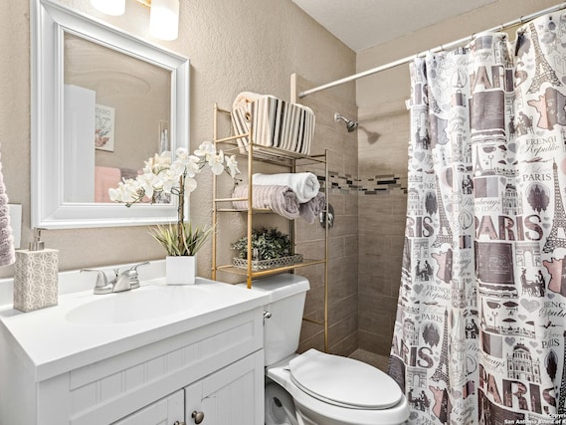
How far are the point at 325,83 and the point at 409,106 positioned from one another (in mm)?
782

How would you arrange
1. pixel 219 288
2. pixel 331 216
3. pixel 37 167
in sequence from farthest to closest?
1. pixel 331 216
2. pixel 219 288
3. pixel 37 167

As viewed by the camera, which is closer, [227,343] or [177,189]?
[227,343]

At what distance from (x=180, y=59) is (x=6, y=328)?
3.72ft

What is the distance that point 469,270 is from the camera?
149 centimetres

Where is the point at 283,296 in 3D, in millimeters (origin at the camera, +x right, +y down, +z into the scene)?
(-2, 372, 1464)

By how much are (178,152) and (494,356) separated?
1.50m

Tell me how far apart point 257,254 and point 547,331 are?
3.86 ft

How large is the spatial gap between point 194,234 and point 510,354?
1356 mm

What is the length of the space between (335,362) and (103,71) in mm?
1502

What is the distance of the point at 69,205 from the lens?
1.07 metres

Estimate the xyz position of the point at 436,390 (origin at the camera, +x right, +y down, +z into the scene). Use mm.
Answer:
(703, 819, 1539)

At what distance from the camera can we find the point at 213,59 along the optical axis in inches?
60.4

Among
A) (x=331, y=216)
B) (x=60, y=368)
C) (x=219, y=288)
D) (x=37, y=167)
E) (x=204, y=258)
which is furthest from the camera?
(x=331, y=216)

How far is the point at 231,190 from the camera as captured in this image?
1.61 meters

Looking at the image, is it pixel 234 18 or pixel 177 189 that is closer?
pixel 177 189

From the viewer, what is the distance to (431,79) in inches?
63.4

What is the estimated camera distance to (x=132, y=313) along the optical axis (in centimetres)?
112

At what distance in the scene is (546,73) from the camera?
1318 mm

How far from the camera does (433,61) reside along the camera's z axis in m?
1.62

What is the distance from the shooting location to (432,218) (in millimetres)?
1610

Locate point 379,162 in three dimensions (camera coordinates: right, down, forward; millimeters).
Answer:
(732, -379, 2534)
